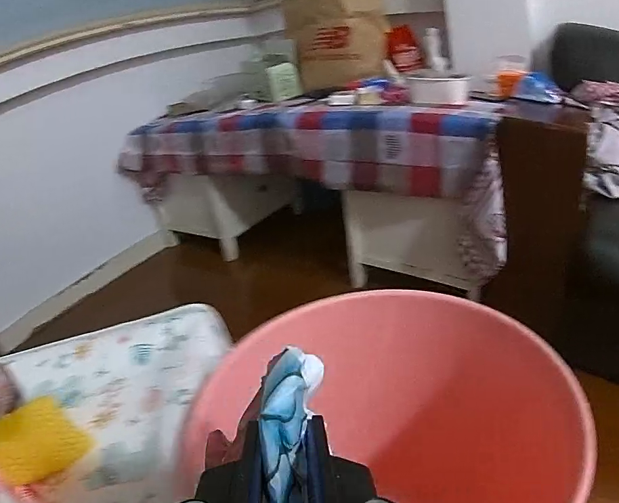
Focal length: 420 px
**Question:** What is the distance between the camera and the smaller scrap at pixel column 288, row 419?
A) 4.8 cm B) 10.2 cm C) 3.3 cm D) 7.0 cm
**Answer:** B

**Question:** What depth would a depth sensor at the camera report for the pink basin at pixel column 451, row 391?
A) 30.0 cm B) 14.7 cm C) 61.0 cm
**Answer:** A

**Question:** From where the camera sits, does the point at column 155, row 191 lie nearer than the point at column 390, row 109?
A) Yes B) No
**Answer:** B

**Question:** Where along the depth axis is the point at column 544, row 370, counting from the camera?
A) 15.4 cm B) 10.8 cm C) 22.0 cm
**Answer:** C

**Question:** At what distance from the camera does the point at column 255, row 13 appear?
A) 116.5 cm B) 180.3 cm C) 431.7 cm D) 279.0 cm
**Answer:** B

**Question:** Which has more distance from the camera: the point at column 36, row 360 or the point at column 162, row 170?
A) the point at column 162, row 170 B) the point at column 36, row 360
**Answer:** A

